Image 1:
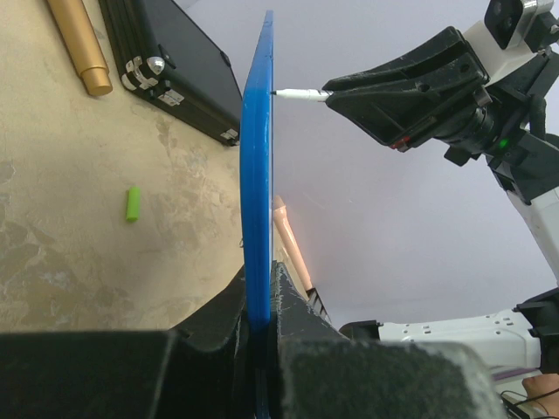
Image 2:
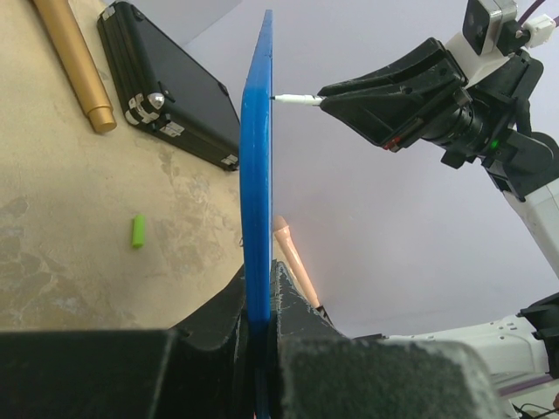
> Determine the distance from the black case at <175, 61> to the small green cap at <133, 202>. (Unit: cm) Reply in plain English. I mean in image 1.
About 22.2 cm.
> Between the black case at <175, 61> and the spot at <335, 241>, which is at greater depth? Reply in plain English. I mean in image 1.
The spot at <335, 241> is farther.
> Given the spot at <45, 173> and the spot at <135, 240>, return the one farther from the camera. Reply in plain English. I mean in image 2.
Looks like the spot at <135, 240>.
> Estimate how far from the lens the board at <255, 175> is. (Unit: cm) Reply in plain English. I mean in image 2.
Roughly 7.0 cm.
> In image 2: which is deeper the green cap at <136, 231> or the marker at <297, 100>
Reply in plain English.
The green cap, by depth.
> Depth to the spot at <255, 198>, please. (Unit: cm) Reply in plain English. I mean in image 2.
7.0 cm, roughly.
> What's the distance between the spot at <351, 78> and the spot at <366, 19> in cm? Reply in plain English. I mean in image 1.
Estimated: 52.2 cm.
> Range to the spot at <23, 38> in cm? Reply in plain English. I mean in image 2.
The camera is 37.1 cm from the spot at <23, 38>.
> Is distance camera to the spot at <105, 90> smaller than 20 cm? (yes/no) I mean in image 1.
No
